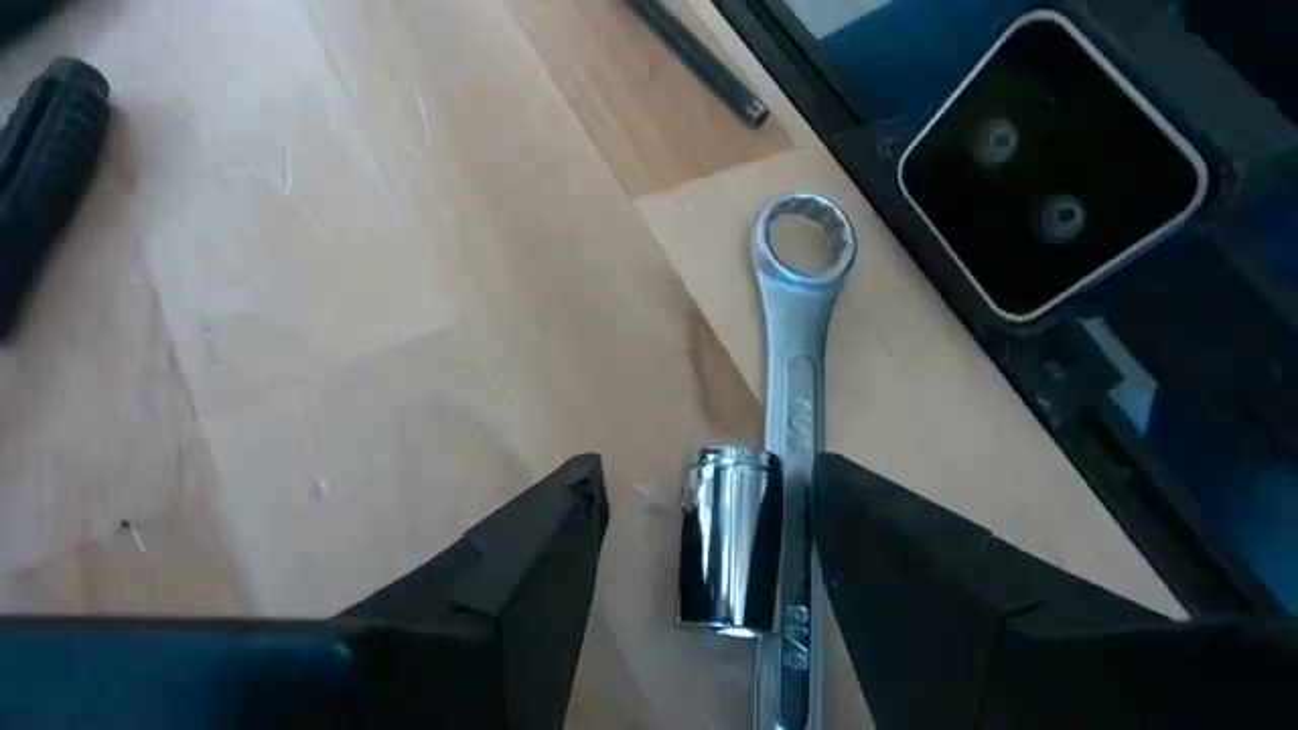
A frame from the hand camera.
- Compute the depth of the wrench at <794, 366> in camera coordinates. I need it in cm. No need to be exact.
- 13 cm.
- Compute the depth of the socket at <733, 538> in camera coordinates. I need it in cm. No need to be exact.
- 10 cm.
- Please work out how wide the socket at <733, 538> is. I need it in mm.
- 15 mm.
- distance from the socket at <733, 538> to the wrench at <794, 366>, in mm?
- 40 mm.
